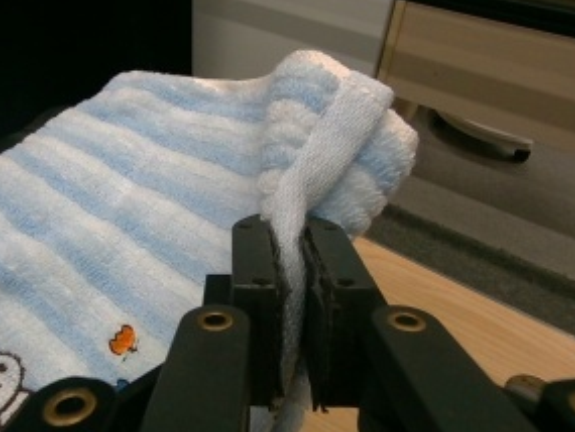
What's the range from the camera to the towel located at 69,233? ~14.4 cm
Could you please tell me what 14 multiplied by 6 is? 84
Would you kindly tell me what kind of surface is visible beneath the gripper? It is a light wood-coloured tabletop.
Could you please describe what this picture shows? A black gripper is pinching the edge of a blue and white striped towel above a light wooden table, with a grey floor and furniture in the background.
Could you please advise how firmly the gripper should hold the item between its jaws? Gently but securely, by the edge
